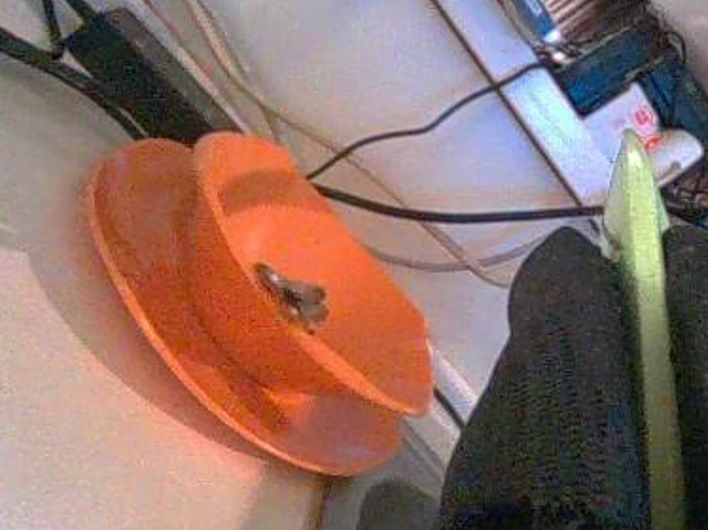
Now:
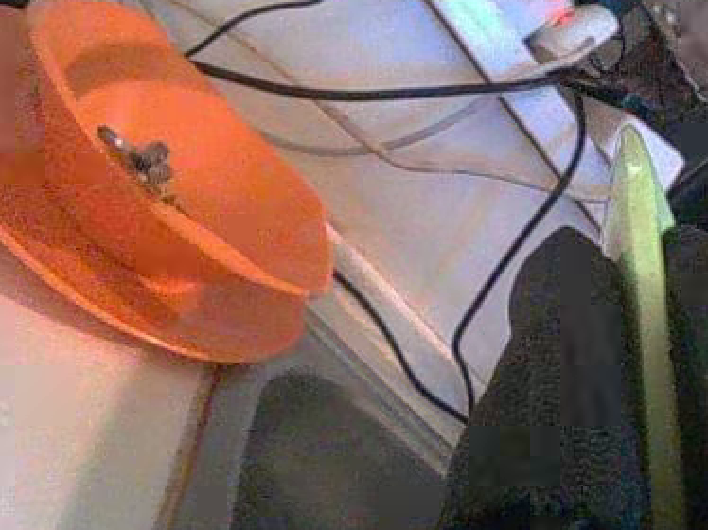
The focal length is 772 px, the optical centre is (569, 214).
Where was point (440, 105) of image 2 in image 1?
[534, 226]
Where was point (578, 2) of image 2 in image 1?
[663, 127]
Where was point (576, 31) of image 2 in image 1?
[662, 155]
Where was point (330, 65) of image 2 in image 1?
[434, 187]
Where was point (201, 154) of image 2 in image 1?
[321, 272]
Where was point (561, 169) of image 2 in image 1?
hidden
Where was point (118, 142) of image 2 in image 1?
[273, 278]
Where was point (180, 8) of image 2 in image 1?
[306, 136]
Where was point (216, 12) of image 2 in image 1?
[337, 139]
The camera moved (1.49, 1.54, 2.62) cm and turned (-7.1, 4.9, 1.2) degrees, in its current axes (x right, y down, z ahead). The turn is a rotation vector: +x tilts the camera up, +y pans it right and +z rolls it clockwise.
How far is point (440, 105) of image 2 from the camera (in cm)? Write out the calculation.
Same point in image 1: (534, 226)
Lens distortion: small
Without the rotation = (534, 226) rotated by (7.1, -4.9, -1.2) degrees = (466, 131)
Disparity in x = 466 - 440 = 26 px
Pixels from centre = 466 - 569 = -103 px
Depth = (focal length * move right - pixels from centre * move ahead) / disparity = (772 * 1.49 - (-103) * 2.62) / 26 = (1150.28 - (-269.86)) / 26 = 1420.14 / 26 = 54.6 cm
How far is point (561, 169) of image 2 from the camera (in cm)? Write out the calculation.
Same point in image 1: hidden, so can't triangulate
Depth ≈ 57.4 cm
